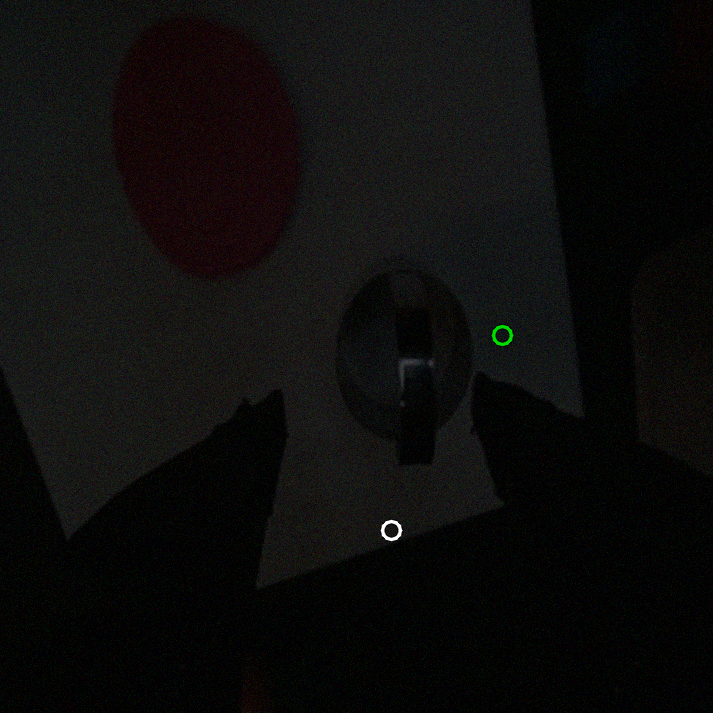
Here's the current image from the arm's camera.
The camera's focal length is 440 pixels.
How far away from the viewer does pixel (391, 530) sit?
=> Around 23.2 centimeters.
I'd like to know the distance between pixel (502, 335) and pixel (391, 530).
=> Close to 9.5 centimeters.
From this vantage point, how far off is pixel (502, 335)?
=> The depth is 21.1 centimeters.
